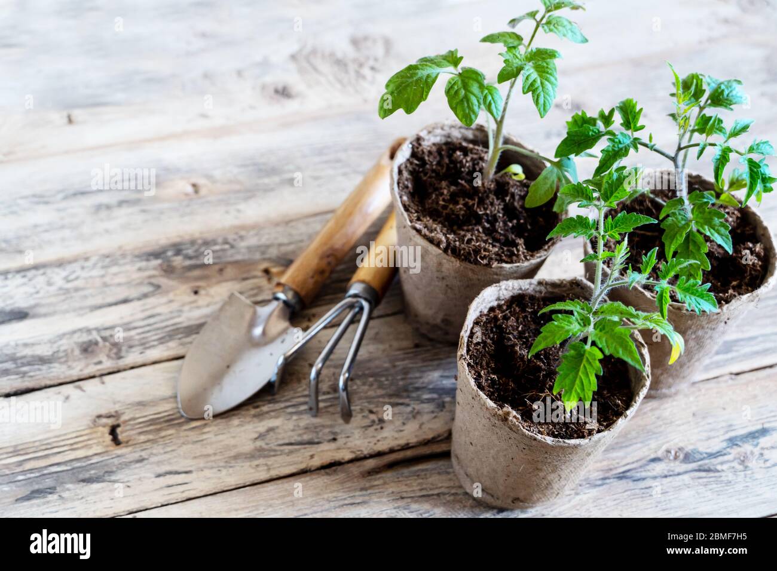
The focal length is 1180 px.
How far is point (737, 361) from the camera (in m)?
0.644
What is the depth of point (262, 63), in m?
0.784
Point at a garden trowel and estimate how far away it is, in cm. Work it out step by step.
Pixel: (269, 325)
Edges: (185, 414), (401, 139)
Span in pixels = sqrt((401 - 185)^2 + (414 - 139)^2) = 350 px
Real span: about 18.8 cm
Depth = focal length * real span / span in pixels = 1180 * 18.8 / 350 = 63.4 cm
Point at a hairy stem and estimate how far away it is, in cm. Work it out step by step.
Pixel: (502, 117)
Edges: (486, 181), (544, 12)
Span in pixels = sqrt((544 - 486)^2 + (181 - 12)^2) = 179 px
Real span: about 8.8 cm
Depth = focal length * real span / span in pixels = 1180 * 8.8 / 179 = 58.0 cm
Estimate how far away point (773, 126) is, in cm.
75.1
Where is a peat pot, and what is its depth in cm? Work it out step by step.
Pixel: (504, 433)
Edges: (509, 507), (544, 281)
Span in pixels = sqrt((544 - 509)^2 + (507 - 281)^2) = 229 px
Real span: about 10.7 cm
Depth = focal length * real span / span in pixels = 1180 * 10.7 / 229 = 55.1 cm
